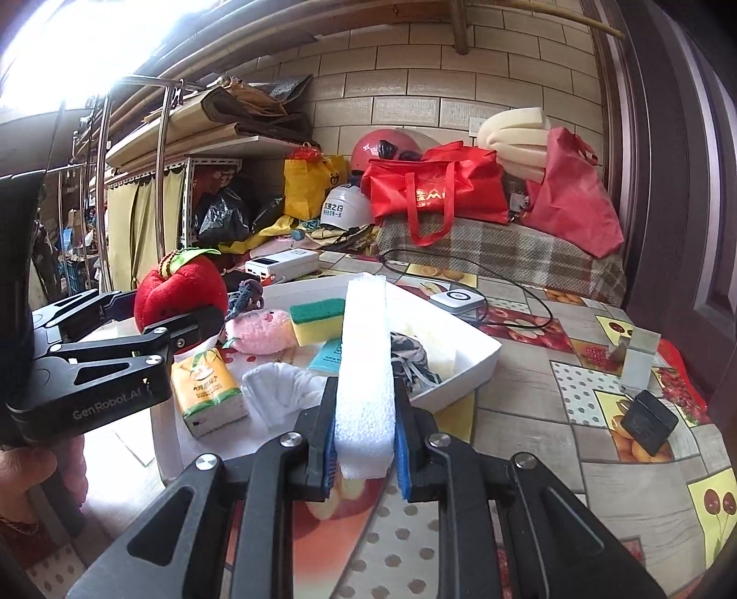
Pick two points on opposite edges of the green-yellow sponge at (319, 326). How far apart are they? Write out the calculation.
True size ~ 4.1 cm
Edges: (315, 301), (323, 342)
Size in pixels = sqrt((323 - 315)**2 + (342 - 301)**2) = 42 px
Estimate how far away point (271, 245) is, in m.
0.959
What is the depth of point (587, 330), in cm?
38.2
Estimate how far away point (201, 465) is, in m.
0.060
